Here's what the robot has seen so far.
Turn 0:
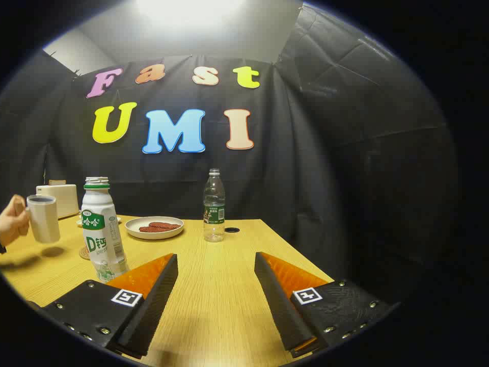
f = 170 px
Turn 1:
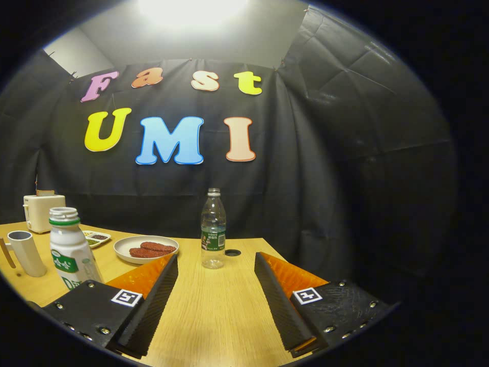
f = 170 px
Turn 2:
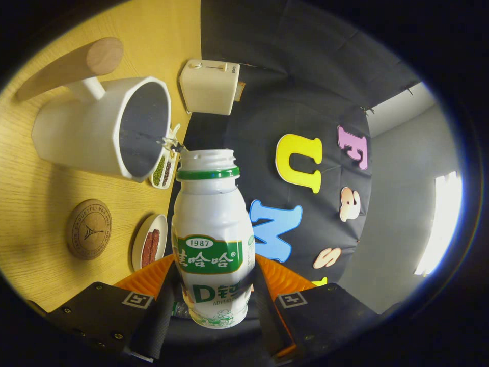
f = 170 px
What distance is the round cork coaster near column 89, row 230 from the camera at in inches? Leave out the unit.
6
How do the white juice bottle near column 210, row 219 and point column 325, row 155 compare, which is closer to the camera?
white juice bottle near column 210, row 219
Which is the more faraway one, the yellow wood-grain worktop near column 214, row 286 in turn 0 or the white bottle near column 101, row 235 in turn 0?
yellow wood-grain worktop
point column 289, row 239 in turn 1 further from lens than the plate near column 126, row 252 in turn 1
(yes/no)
Yes
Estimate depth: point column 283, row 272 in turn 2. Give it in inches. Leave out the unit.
4
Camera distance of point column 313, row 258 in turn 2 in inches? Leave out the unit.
34
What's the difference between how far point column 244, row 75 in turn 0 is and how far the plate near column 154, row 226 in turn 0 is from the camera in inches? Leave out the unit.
18
